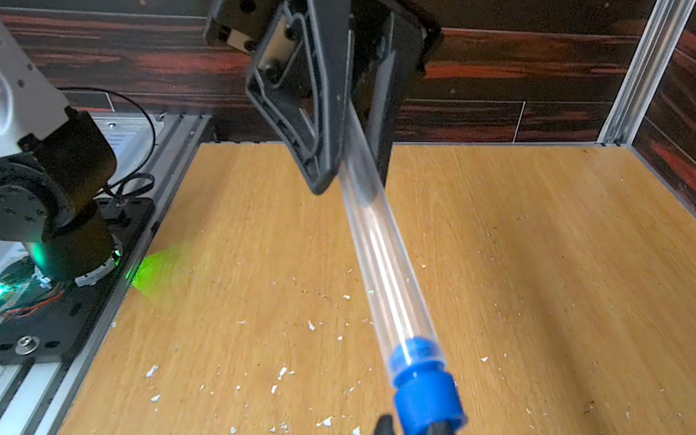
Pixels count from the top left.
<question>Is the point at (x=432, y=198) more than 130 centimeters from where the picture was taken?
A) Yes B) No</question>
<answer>B)</answer>
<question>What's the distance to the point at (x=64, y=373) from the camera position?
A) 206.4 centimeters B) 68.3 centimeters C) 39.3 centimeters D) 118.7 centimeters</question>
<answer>C)</answer>
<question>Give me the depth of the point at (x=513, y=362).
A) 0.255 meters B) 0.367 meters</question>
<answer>B)</answer>
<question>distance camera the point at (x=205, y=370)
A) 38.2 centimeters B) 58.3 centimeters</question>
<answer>A)</answer>
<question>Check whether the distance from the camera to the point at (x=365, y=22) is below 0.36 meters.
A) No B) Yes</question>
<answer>B)</answer>
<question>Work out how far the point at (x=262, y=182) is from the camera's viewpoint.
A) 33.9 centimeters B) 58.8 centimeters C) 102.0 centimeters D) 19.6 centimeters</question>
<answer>B)</answer>
